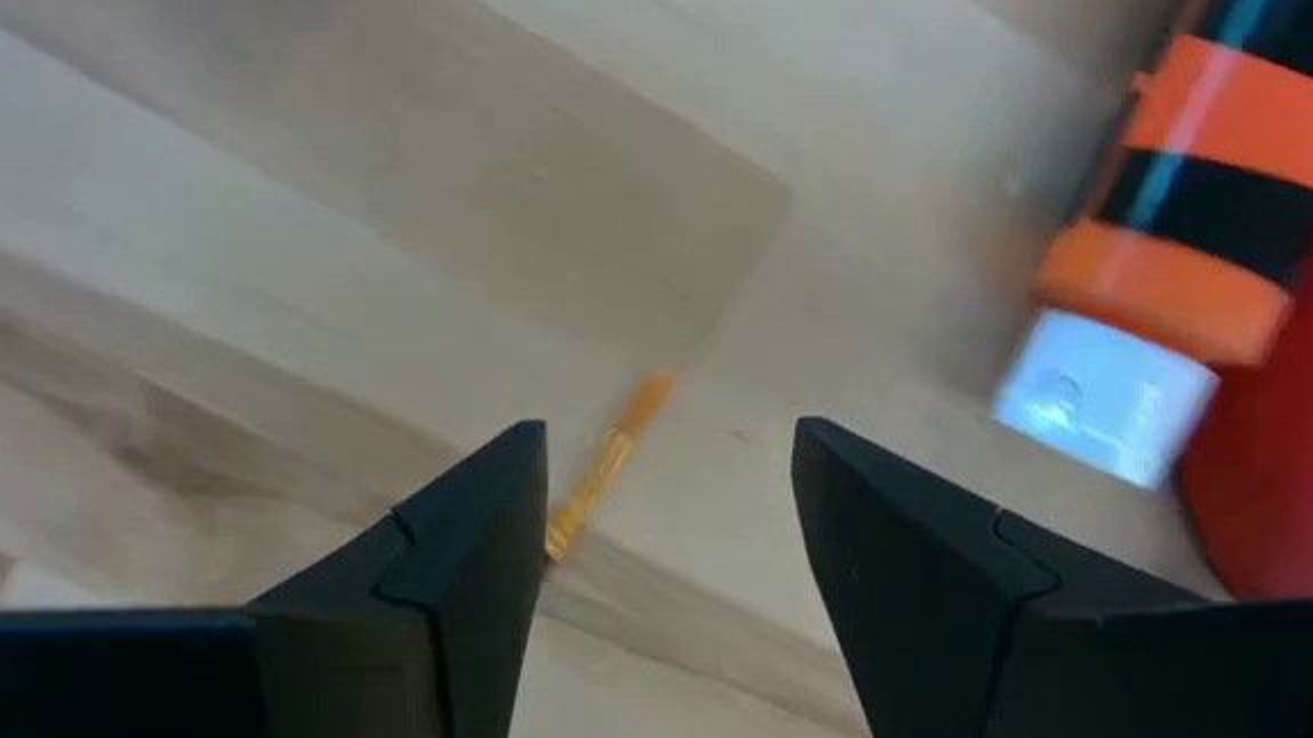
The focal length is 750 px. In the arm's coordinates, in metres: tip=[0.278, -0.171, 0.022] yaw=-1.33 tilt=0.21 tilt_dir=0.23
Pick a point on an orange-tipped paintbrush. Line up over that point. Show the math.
Orange-tipped paintbrush: at (594, 480)
Going straight down, the gripper lands at: (674, 402)
Offset right in the picture ≈ -0.015 m
Offset up in the picture ≈ -0.015 m
Picture right, in the arm's axes = (cos(yaw), sin(yaw)) = (cos(-1.33), sin(-1.33)) = (0.238, -0.971)
Picture up, in the arm's axes = (-sin(yaw), cos(yaw)) = (0.971, 0.238)
Move = offset right × picture right + offset up × picture up = -0.015 × (0.238, -0.971) + (-0.015) × (0.971, 0.238) = (-0.018, 0.011) m
Target = tip + move = (0.278, -0.171) + (-0.018, 0.011) = (0.260, -0.160) m
Distance to move = √((-0.018)² + 0.011²) = 0.021 m
Lined up already (within 0.02 m)? 0.021 ≥ 0.02, so no
